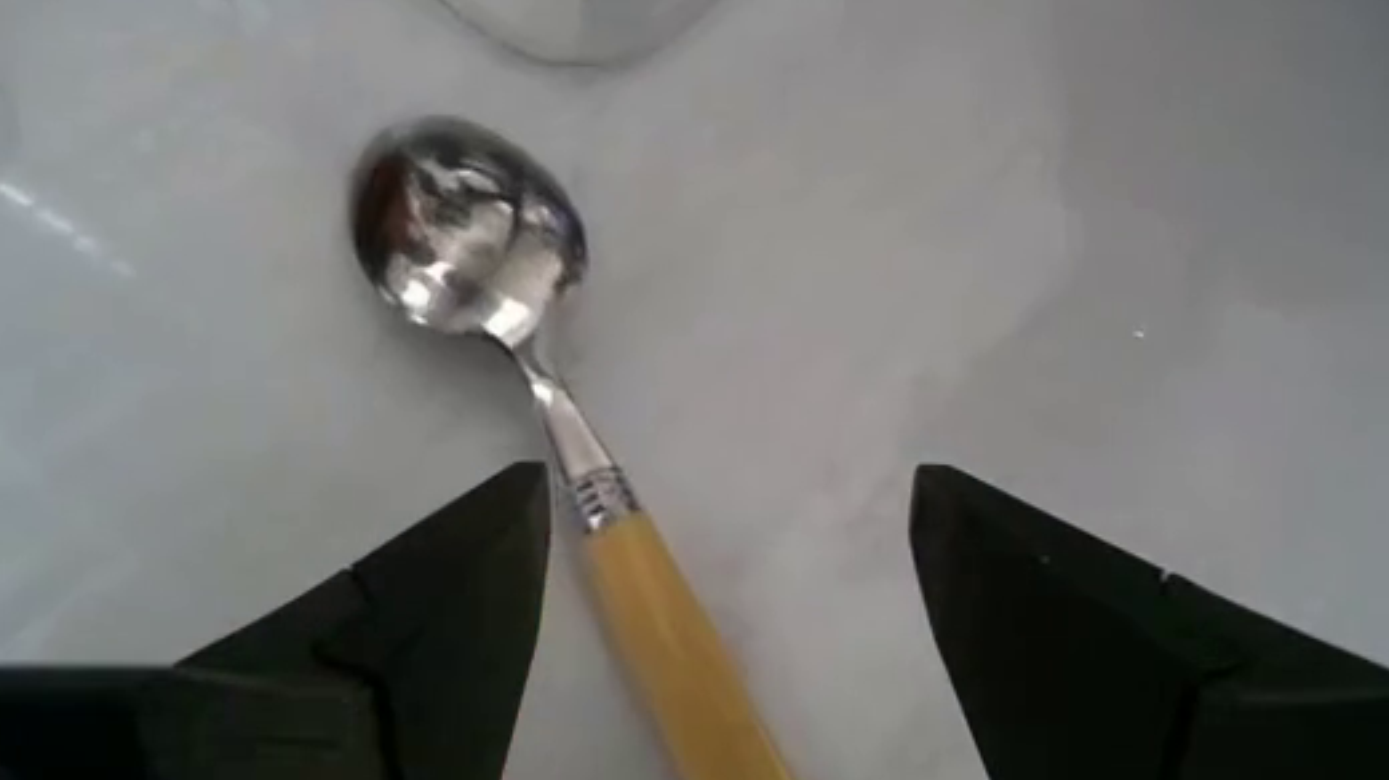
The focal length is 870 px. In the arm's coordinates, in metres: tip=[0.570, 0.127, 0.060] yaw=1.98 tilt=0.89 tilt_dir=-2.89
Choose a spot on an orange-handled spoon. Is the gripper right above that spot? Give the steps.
Orange-handled spoon: pixel (591, 484)
Spot straight below the gripper: (663, 590)
Offset right in the image ≈ -0.013 m
Offset up in the image ≈ 0.018 m
Image right, in the arm's axes = (cos(yaw), sin(yaw)) = (cos(1.98), sin(1.98)) = (-0.398, 0.917)
Image up, in the arm's axes = (-sin(yaw), cos(yaw)) = (-0.917, -0.398)
Move = offset right · image right + offset up · image up = -0.013 · (-0.398, 0.917) + 0.018 · (-0.917, -0.398) = (-0.011, -0.019) m
Target = tip + move = (0.570, 0.127) + (-0.011, -0.019) = (0.559, 0.108) m
Length of the move = √((-0.011)² + (-0.019)²) = 0.022 m
Lined up (within 0.02 m)? 0.022 ≥ 0.02, so no
